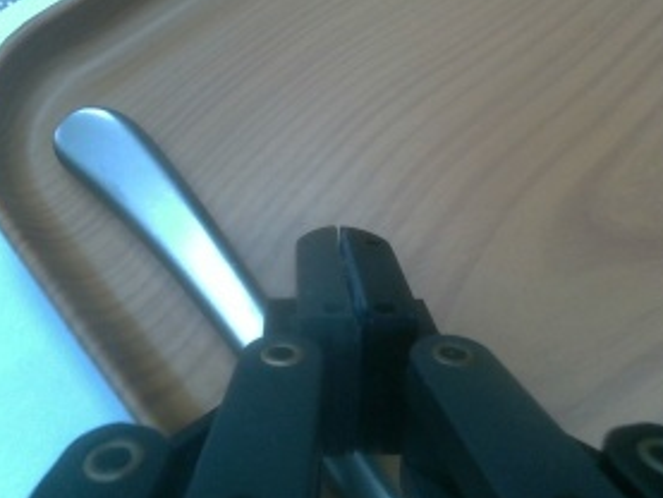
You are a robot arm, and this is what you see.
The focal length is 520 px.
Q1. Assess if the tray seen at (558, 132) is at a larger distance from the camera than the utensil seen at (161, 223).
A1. yes

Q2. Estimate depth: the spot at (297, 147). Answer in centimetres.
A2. ~12.4 cm

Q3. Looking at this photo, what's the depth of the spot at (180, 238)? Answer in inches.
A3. ~4.3 in

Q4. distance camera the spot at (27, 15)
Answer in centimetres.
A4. ~12.9 cm

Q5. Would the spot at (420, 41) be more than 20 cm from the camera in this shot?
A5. no

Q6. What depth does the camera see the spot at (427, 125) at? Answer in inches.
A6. ~5.1 in

